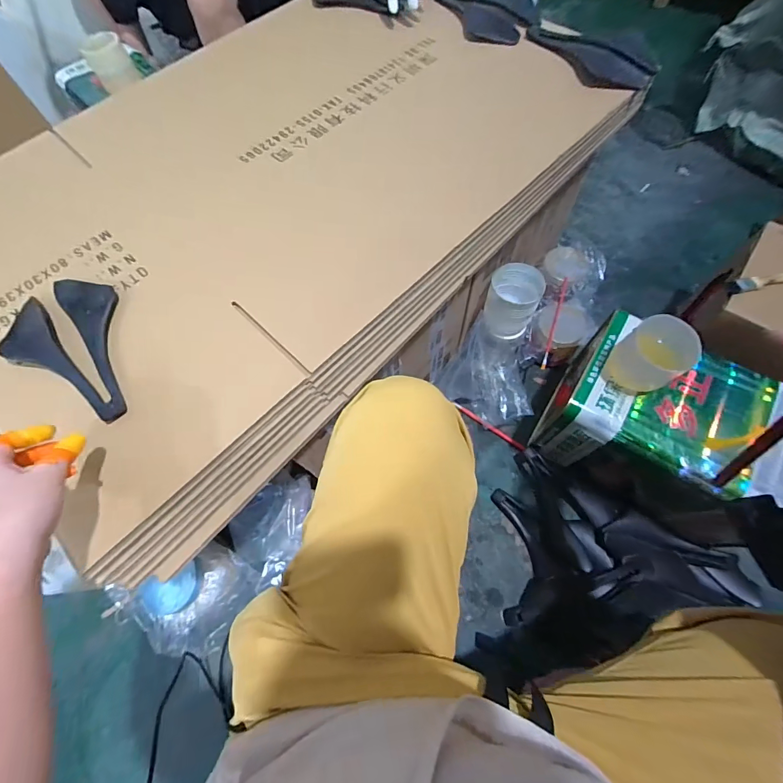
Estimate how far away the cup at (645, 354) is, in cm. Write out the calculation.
Opposite edges: (616, 388), (689, 325)
Physical size ≈ 14.3 cm
Apparent size = √((689 - 616)² + (388 - 325)²) = 96 px
Focal length ≈ 380 px
Depth = focal length · physical size / apparent size = 380 · 14.3 / 96 = 56.6 cm
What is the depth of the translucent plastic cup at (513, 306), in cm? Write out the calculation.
Opposite edges: (523, 263), (503, 339)
Physical size ≈ 15.1 cm
Apparent size = √((523 - 503)² + (339 - 263)²) = 79 px
Depth = focal length · physical size / apparent size = 380 · 15.1 / 79 = 72.6 cm
